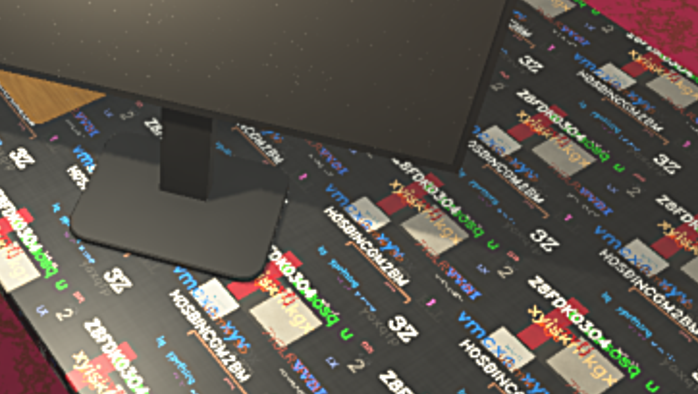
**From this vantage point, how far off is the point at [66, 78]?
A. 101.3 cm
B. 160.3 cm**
A. 101.3 cm

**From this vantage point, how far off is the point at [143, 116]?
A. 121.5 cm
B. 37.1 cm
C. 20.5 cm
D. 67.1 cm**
A. 121.5 cm

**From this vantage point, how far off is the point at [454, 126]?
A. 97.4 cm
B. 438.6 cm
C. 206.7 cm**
A. 97.4 cm

